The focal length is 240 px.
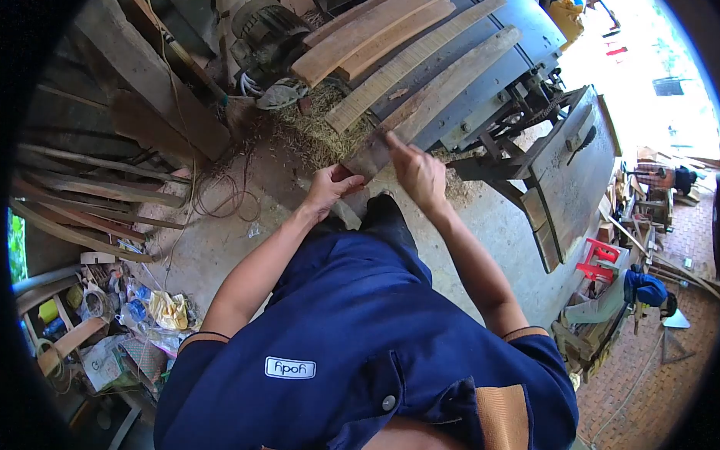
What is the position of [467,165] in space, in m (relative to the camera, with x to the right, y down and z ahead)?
(0.386, -0.216, 0.770)

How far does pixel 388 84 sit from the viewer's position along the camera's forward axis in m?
0.430

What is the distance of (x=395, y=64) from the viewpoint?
0.426 m

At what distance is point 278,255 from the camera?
0.358m

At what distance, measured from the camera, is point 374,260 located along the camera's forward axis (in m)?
0.372

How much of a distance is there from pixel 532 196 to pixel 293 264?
58.1cm

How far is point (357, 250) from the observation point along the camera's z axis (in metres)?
0.381

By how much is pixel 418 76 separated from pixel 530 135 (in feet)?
4.750

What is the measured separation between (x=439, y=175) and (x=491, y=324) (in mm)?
269

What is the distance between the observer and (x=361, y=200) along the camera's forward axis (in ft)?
4.075

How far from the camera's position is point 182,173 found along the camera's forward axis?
108.9cm

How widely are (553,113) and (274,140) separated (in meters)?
1.275

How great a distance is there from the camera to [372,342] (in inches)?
6.68

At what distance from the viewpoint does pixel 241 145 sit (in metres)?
1.126

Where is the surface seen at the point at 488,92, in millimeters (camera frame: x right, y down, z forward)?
(330, -347, 476)

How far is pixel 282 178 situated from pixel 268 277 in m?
0.972

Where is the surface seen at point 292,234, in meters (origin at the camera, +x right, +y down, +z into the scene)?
(-0.110, 0.015, 0.376)

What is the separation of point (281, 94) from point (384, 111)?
34.80 inches
